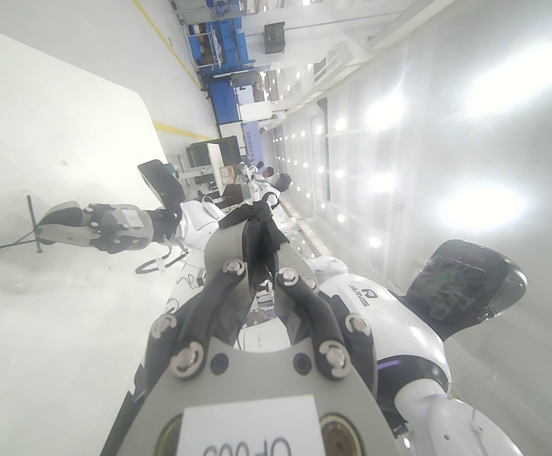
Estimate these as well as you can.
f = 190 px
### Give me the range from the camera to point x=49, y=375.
0.259 metres or so.

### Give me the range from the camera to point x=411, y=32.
3.735 metres or so.

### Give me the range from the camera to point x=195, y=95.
4.306 metres or so.

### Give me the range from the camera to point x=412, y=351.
0.385 metres or so.

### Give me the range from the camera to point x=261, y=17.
4.178 metres or so.

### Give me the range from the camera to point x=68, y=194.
0.338 metres or so.

